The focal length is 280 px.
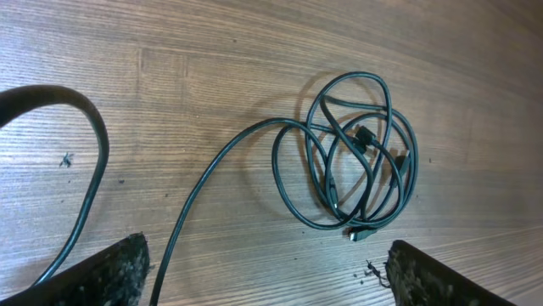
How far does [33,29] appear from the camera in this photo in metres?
0.193

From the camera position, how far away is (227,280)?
274mm

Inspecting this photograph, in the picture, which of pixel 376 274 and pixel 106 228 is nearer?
pixel 106 228

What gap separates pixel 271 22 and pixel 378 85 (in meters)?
0.158

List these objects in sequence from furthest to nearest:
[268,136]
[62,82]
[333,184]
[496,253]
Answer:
1. [496,253]
2. [333,184]
3. [268,136]
4. [62,82]

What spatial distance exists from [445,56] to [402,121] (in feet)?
0.424

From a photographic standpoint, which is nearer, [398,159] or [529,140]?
[398,159]

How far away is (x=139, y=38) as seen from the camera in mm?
223

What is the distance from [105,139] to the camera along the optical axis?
0.705 feet

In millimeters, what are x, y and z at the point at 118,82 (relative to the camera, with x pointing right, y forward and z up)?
(-123, 219, 57)

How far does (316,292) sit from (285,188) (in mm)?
137

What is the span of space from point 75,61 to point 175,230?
0.156m

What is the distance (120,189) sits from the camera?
226 mm

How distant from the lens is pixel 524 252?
555mm

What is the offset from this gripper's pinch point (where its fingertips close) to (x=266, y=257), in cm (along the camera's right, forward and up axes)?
(-0.4, 19.6, -7.6)

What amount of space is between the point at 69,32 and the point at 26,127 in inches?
2.98

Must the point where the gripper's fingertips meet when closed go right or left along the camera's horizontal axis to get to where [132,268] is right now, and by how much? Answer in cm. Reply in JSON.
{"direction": "left", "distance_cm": 4.2}

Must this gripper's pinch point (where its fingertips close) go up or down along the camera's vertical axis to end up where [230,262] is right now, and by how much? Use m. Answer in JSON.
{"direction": "down", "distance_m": 0.074}

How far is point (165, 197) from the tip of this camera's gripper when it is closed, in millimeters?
173

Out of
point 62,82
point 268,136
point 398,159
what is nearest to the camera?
point 62,82

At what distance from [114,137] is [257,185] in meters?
0.135

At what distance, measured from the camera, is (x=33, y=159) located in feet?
0.653

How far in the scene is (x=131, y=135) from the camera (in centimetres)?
22.6

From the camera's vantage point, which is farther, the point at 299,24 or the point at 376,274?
the point at 376,274

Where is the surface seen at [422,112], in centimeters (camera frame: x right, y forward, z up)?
(21.0, 38.2, 5.7)

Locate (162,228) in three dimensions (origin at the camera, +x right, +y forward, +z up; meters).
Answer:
(-0.097, 0.243, -0.066)

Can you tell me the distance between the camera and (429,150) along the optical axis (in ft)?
1.300
